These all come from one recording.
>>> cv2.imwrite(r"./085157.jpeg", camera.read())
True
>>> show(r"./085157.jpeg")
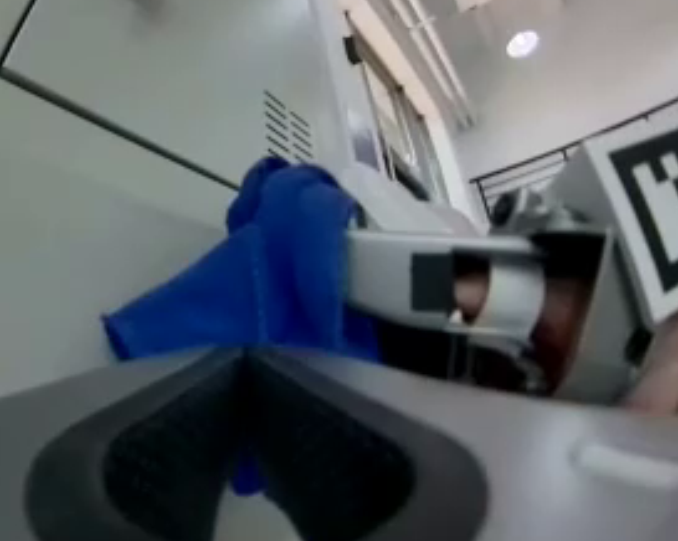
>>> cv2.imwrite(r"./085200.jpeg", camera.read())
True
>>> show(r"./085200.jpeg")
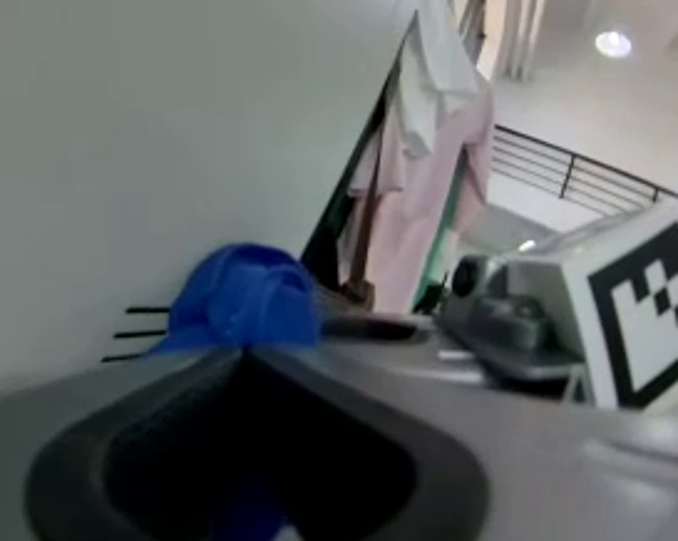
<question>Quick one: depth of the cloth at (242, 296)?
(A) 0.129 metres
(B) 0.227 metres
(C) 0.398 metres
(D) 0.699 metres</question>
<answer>A</answer>
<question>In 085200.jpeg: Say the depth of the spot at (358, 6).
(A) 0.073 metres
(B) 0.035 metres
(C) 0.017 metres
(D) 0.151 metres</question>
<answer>D</answer>
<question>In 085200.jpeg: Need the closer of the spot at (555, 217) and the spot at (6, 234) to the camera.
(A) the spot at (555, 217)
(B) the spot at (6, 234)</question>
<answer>B</answer>
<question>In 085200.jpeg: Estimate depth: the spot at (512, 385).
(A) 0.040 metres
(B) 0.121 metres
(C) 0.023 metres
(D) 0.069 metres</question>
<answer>B</answer>
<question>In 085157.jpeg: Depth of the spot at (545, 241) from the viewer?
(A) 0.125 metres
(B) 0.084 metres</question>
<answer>A</answer>
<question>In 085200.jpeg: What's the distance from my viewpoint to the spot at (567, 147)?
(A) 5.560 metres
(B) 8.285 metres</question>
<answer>A</answer>
